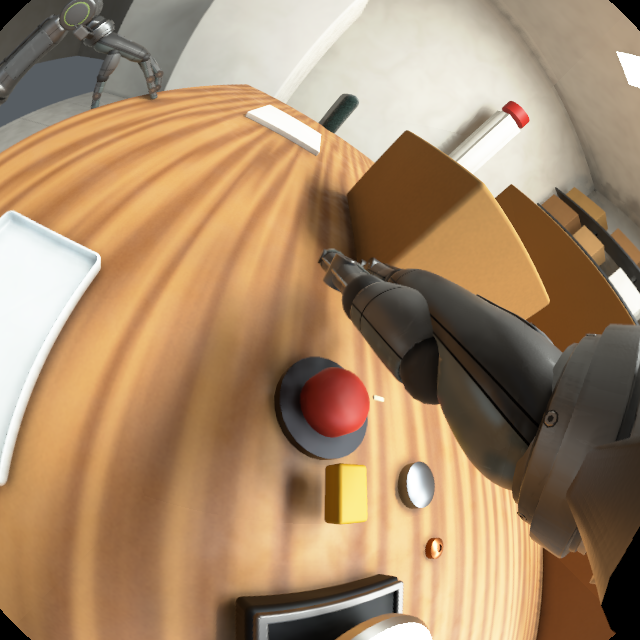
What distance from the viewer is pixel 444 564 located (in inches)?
7.09

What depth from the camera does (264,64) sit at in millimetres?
936

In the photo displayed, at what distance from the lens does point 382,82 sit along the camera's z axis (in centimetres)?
171.9

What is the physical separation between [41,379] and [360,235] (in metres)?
0.446

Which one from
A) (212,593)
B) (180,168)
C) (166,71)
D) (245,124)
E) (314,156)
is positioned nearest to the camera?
(212,593)

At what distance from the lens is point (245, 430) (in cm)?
16.8

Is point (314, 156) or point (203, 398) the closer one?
point (203, 398)

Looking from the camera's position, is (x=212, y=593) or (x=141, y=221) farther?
(x=141, y=221)

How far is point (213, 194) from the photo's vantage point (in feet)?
0.933

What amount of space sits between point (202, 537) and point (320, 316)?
0.763ft

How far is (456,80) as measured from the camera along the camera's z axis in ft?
5.106

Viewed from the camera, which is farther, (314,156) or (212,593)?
(314,156)

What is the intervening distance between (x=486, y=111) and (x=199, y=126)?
308.7cm

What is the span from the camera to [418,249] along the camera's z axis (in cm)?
29.8

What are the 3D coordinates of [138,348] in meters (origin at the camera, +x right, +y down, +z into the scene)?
(-0.126, 0.020, 0.149)

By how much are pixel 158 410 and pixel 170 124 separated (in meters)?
0.477

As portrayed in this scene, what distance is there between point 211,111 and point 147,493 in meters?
0.713

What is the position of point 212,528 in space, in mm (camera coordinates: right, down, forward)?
(-67, 129, 115)

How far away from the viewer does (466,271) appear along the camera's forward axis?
31.9 centimetres

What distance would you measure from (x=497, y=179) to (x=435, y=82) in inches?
55.91

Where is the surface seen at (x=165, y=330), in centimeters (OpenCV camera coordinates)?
(-11.4, 0.8, 16.9)

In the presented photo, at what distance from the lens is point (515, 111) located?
1343 millimetres

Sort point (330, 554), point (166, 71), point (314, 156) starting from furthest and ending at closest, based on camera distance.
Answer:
point (166, 71), point (314, 156), point (330, 554)
